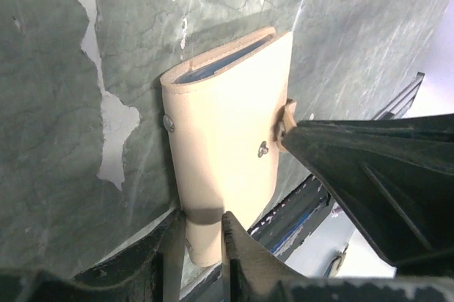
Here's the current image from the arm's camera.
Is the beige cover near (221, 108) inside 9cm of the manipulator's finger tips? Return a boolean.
True
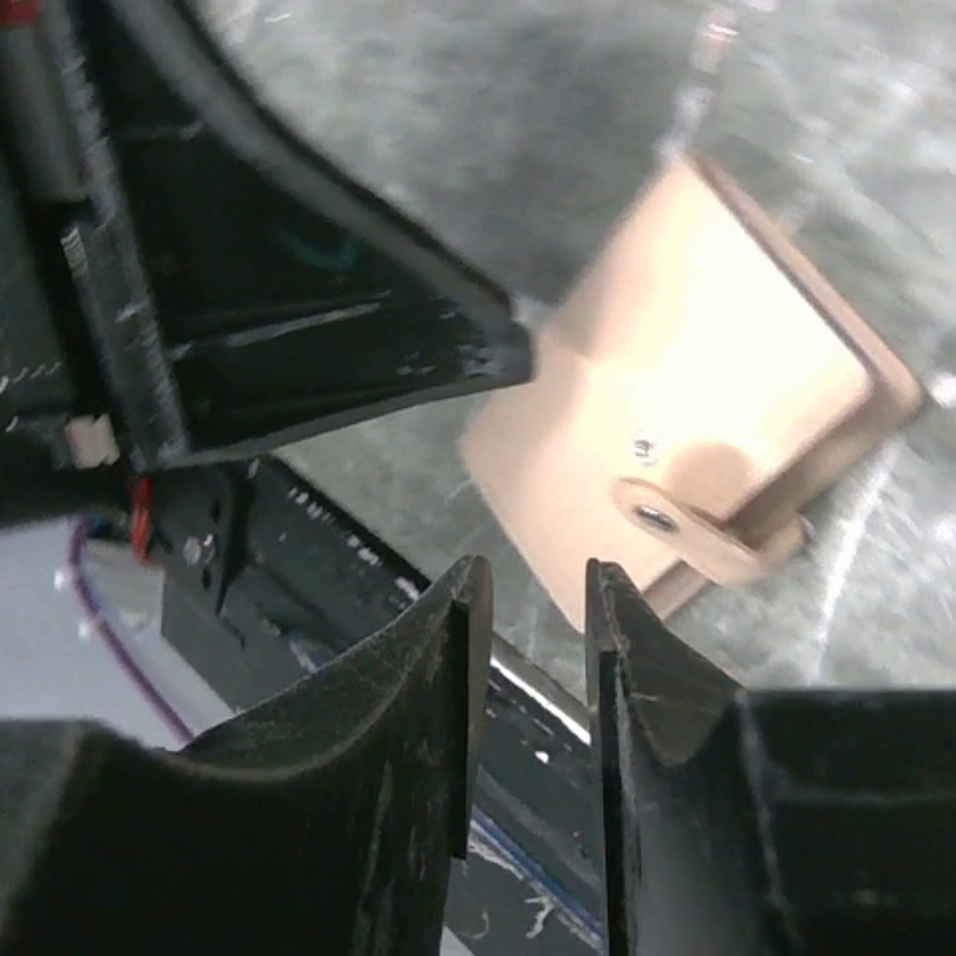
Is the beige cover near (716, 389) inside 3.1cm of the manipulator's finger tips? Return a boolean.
False
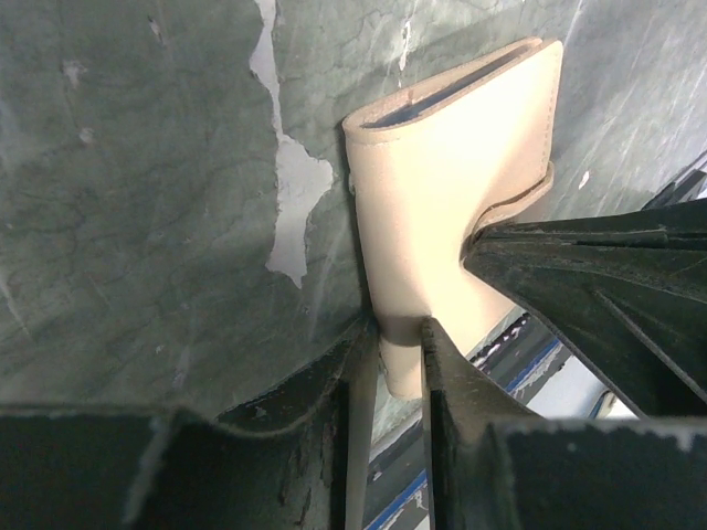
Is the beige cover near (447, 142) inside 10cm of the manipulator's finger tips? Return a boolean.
True
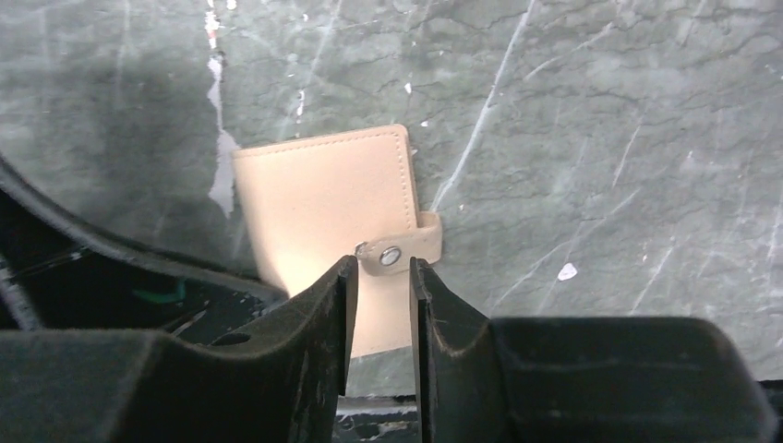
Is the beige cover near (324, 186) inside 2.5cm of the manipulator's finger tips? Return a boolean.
False
